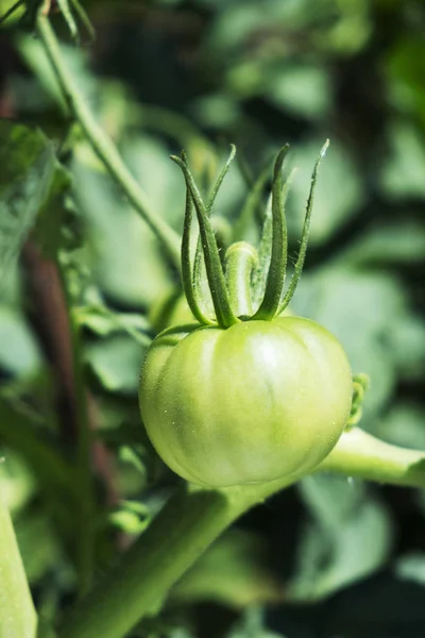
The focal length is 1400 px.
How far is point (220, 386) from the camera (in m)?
0.325
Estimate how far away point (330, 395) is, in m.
0.331
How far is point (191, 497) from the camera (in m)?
0.378
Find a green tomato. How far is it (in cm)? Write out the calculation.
Location: (245, 400)
Edge pixels: (141, 410), (350, 387)
Span in pixels = √((350 − 141)² + (410 − 387)²) = 210 px
True span ≈ 4.9 cm
Depth = focal length × true span / span in pixels = 1400 × 4.9 / 210 = 32.7 cm
